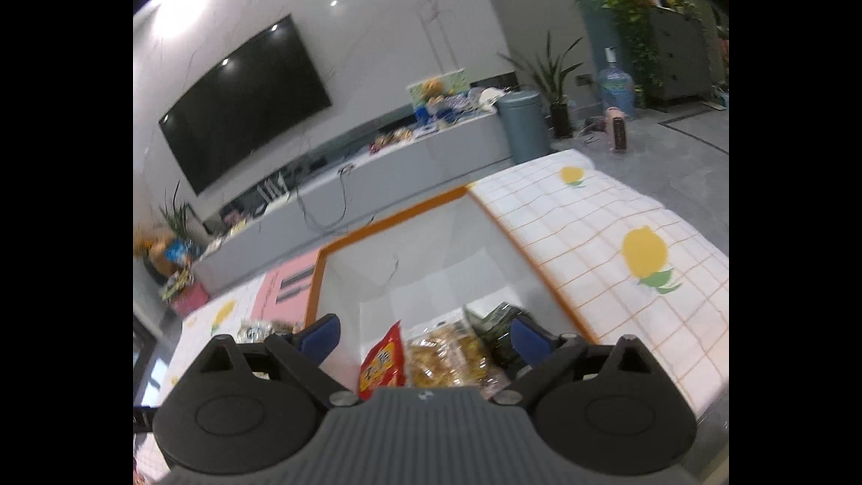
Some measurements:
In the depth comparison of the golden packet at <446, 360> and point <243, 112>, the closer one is the golden packet at <446, 360>.
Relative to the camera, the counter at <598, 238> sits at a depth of 0.331 m.
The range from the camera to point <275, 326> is 0.371 m.
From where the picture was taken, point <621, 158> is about 1.166 m away.
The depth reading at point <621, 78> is 1.316 m.
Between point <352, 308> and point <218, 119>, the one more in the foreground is point <352, 308>.
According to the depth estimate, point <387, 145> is 1.539 m from the camera.
